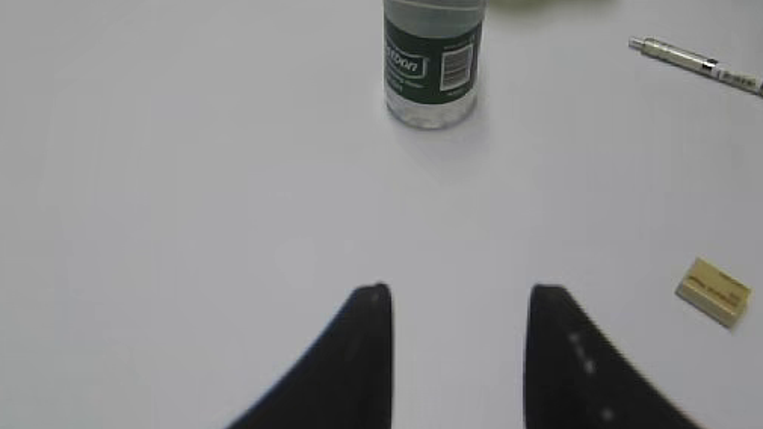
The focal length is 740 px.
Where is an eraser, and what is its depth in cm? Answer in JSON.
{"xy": [715, 292], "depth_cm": 39.0}
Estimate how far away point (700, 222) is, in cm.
43.2
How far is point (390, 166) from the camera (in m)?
0.448
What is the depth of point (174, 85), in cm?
48.5
